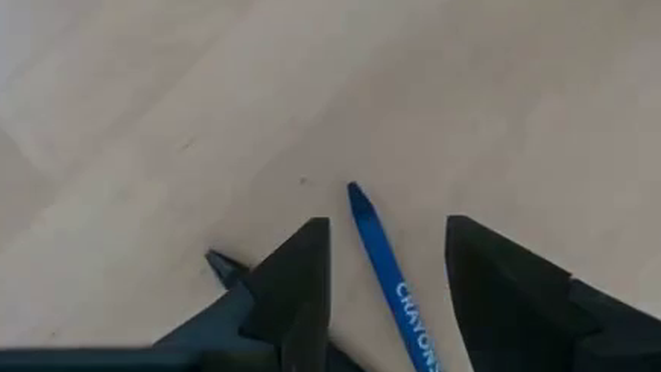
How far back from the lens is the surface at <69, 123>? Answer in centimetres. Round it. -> around 18 cm
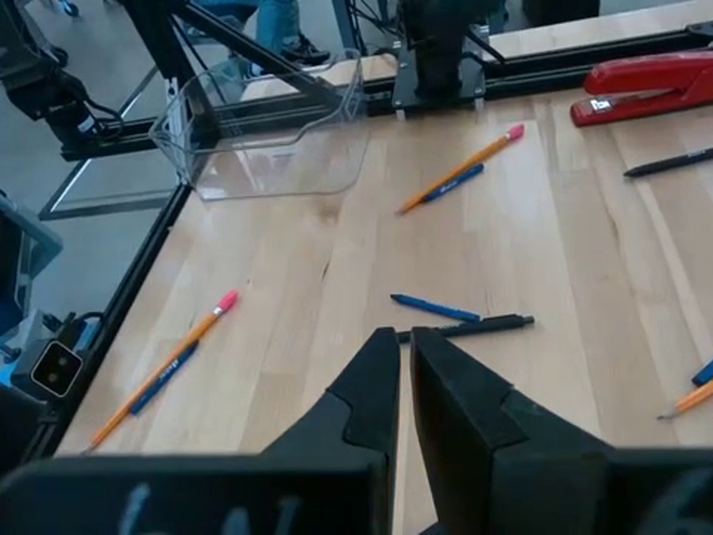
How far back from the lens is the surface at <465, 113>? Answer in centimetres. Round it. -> around 65 cm
